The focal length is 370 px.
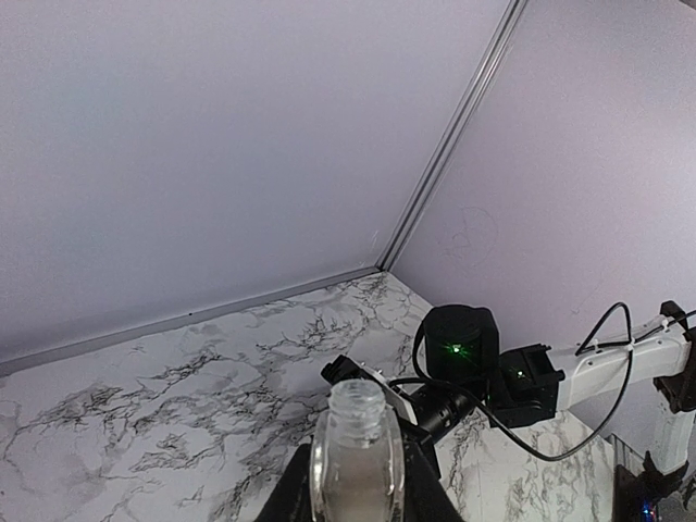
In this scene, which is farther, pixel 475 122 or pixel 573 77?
pixel 475 122

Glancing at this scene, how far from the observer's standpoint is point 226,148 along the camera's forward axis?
0.409m

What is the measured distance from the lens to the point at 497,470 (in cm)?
46.1

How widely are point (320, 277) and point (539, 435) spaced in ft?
1.772

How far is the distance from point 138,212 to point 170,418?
0.756ft

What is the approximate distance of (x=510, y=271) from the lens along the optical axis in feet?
2.570

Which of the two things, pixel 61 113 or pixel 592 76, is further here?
pixel 592 76

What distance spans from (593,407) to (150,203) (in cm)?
94.1

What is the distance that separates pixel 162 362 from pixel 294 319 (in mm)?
237

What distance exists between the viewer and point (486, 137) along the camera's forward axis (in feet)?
2.499

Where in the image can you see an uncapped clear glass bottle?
(358, 463)

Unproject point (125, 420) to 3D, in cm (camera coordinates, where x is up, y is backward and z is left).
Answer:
(-15.9, -31.0, 24.0)

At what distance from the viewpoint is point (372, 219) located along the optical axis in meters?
0.788

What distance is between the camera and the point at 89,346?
360 millimetres

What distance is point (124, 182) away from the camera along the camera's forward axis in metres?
0.328

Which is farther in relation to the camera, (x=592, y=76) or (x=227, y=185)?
(x=592, y=76)

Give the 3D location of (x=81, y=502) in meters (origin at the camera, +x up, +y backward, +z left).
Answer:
(-0.207, -0.215, 0.242)

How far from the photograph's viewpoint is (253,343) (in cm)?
50.2
